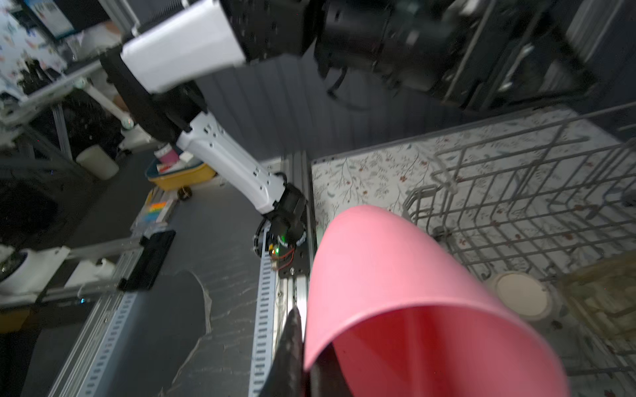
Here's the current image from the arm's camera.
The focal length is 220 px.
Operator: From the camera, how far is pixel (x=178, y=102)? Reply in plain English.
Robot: Estimated at 33.7 centimeters.
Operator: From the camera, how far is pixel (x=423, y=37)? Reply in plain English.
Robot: Estimated at 16.4 centimeters.
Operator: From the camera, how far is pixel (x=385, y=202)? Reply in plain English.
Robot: Estimated at 55.2 centimeters.
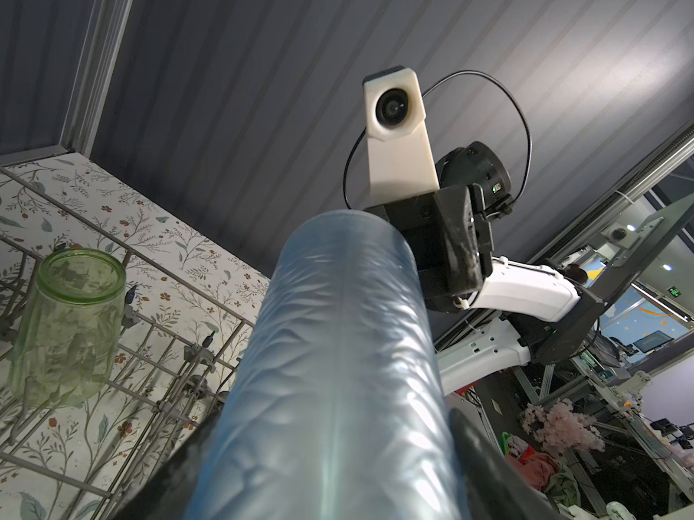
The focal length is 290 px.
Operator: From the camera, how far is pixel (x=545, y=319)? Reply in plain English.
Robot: Estimated at 40.6 centimeters.
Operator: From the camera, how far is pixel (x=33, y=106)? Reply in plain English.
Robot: Estimated at 48.6 centimeters.
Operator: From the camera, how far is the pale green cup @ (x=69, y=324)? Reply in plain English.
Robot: Estimated at 23.1 centimeters.
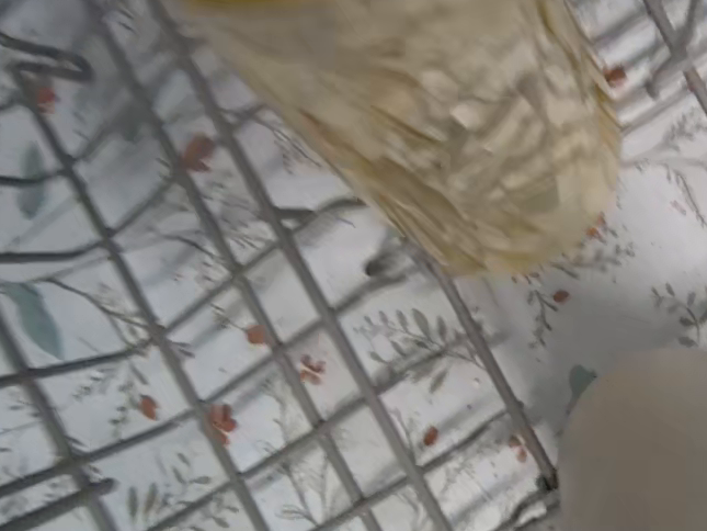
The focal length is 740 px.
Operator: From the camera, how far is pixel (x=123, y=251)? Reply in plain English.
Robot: Estimated at 35.3 centimeters.
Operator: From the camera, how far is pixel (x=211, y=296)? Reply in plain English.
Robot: Estimated at 33.7 centimeters.
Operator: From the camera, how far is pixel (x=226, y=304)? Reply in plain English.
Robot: Estimated at 33.5 centimeters.
